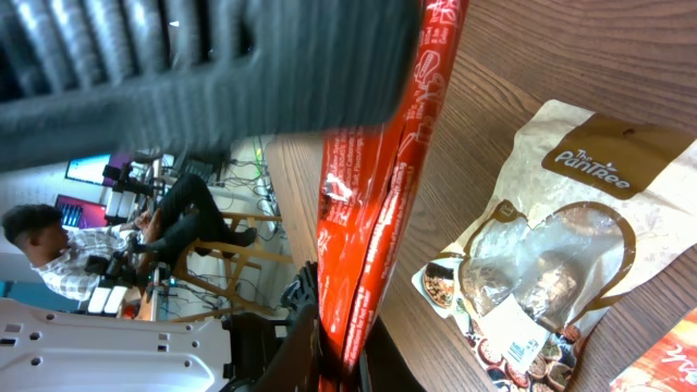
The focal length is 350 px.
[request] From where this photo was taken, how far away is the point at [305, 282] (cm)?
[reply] 54.2 centimeters
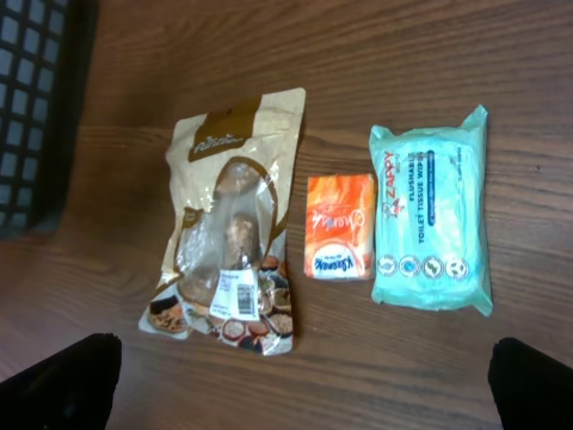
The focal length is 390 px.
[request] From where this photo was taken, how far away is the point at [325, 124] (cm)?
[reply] 32.3 centimeters
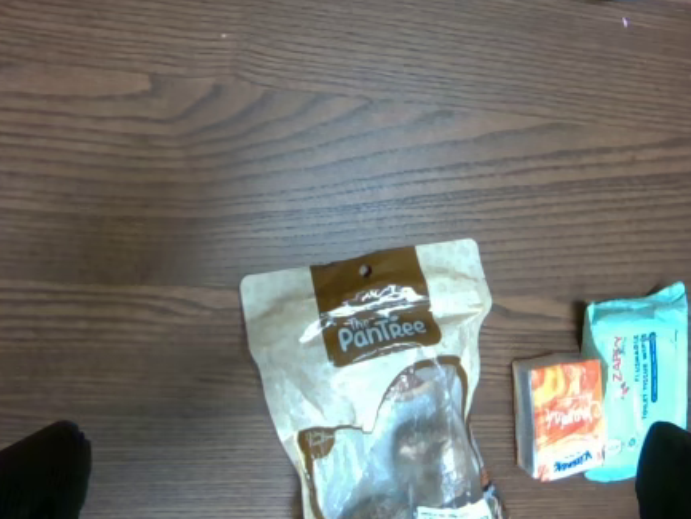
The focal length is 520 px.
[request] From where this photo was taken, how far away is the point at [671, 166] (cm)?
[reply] 36.7 centimeters
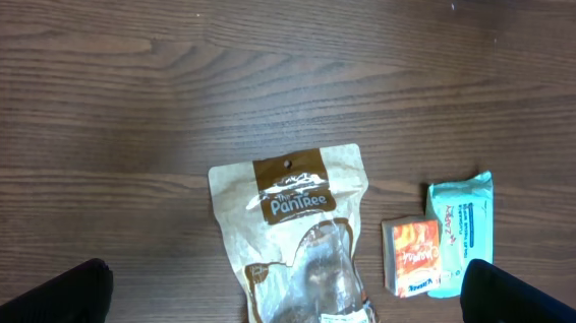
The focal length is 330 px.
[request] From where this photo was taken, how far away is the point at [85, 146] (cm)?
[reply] 29.0 centimeters
